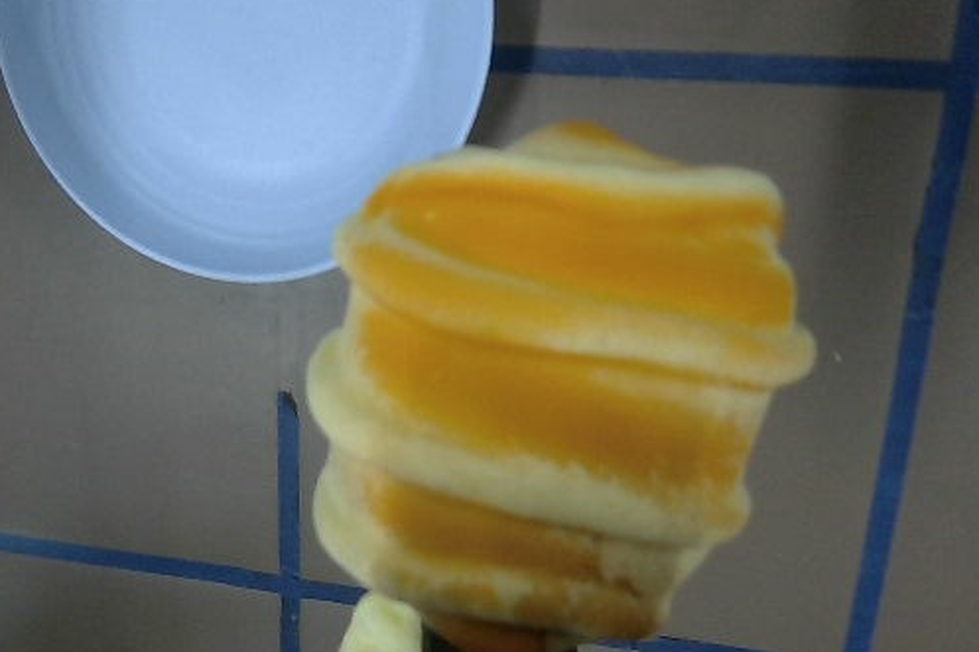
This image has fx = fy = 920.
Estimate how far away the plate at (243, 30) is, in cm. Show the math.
Real size ≈ 18.0 cm
Edge pixels: (0, 63), (487, 63)
Apparent size = 487 − 0 = 487 px
Distance = focal length × real size ÷ apparent size = 920 × 18.0 ÷ 487 = 34.0 cm
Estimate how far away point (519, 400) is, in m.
0.11
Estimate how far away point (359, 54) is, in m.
0.34
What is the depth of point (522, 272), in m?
0.11
